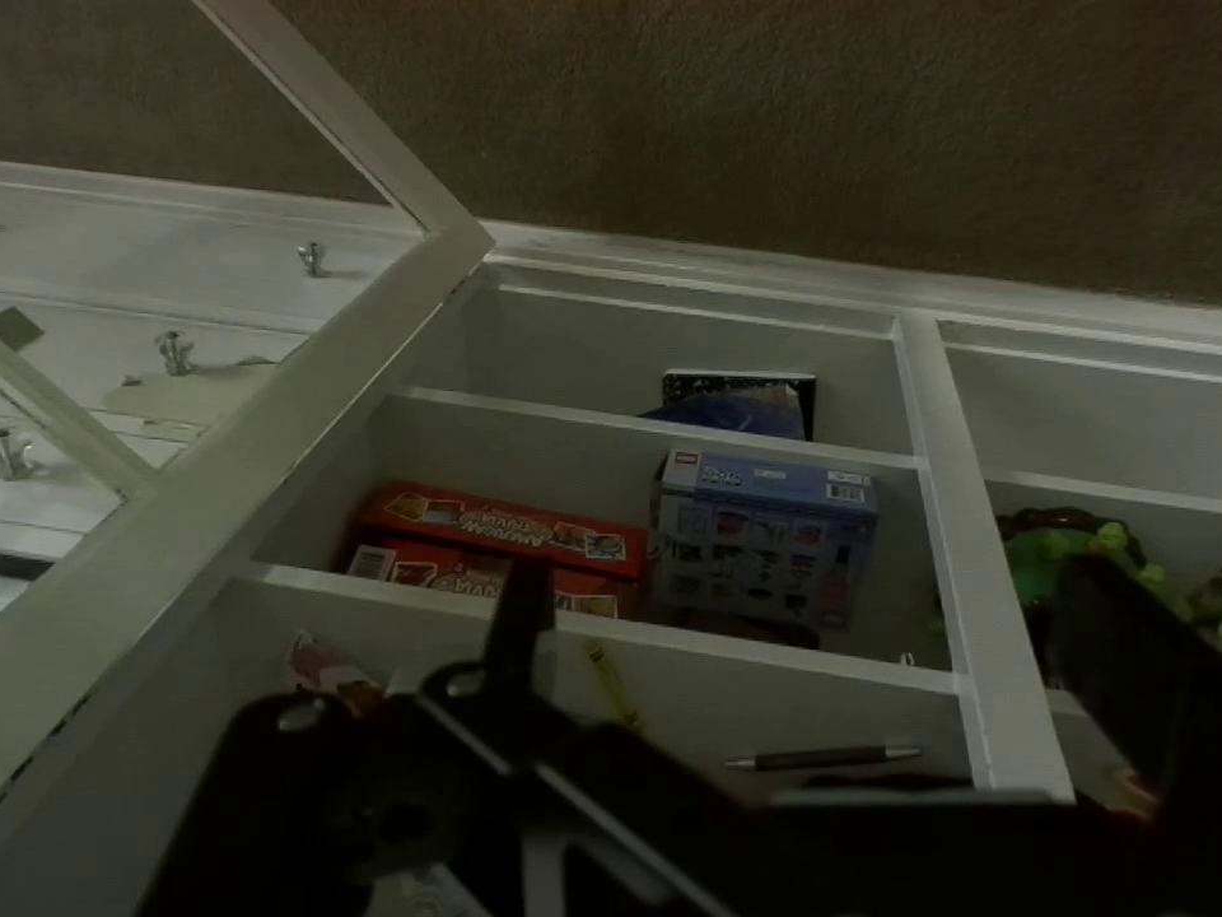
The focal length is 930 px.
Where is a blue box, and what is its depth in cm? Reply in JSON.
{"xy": [764, 524], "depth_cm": 84.0}
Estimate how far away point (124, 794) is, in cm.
59.4
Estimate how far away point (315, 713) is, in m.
0.107
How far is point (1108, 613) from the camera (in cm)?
14.2
